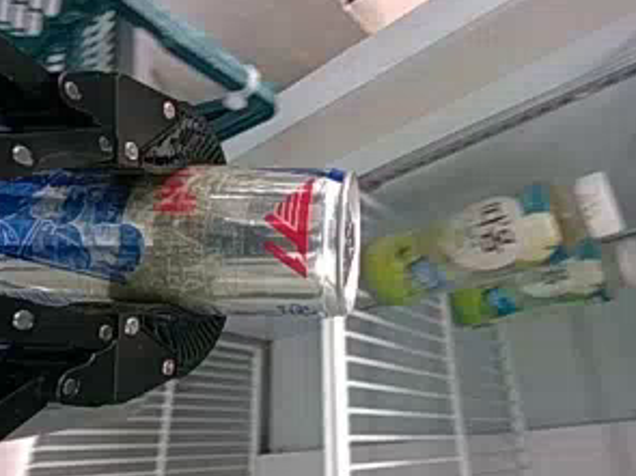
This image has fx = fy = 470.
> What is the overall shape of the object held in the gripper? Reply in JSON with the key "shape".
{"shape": "cylinder"}
> In this image, which is closer: the surface at [471, 154] or the can at [268, 231]?
can at [268, 231]
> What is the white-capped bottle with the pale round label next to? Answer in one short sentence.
It is next to another bottle with a green and blue label.
> How far off is the surface at [471, 154] from the can at [268, 231]? (in cm) Leave out the unit.
24.8
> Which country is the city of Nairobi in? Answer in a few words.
Kenya
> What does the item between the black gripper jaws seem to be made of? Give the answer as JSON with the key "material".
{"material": "metal"}
> Distance to the surface at [632, 442] exceeds distance to the surface at [320, 119] by how much? (in cm) Leave out the unit.
11.3
